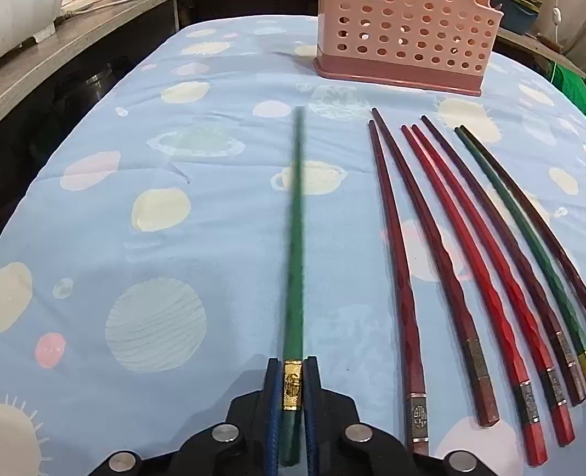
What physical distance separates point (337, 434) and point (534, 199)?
228 millimetres

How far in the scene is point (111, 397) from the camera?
0.113m

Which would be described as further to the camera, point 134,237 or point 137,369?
point 134,237

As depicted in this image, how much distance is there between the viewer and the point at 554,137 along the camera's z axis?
0.905 feet

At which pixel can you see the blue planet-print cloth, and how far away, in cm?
(137, 210), 18.0 cm

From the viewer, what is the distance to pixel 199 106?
25.8cm

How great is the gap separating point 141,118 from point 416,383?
27.0cm

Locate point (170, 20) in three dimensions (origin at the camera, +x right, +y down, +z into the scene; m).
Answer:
(-0.273, -0.506, 0.618)

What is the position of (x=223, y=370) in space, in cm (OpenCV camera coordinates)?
(-2.8, 5.2, 12.5)

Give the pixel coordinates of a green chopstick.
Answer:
(294,276)

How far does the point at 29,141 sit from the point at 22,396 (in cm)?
61.6

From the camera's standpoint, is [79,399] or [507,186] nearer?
[79,399]

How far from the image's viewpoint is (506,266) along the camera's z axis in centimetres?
15.8

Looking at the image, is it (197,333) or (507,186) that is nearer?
(197,333)

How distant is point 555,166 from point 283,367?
29.9 centimetres

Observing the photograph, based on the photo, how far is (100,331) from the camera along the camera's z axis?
0.132 meters

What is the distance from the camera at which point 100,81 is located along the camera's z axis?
0.503 m

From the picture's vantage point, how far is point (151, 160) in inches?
8.29

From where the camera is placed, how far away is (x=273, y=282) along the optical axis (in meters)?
0.152
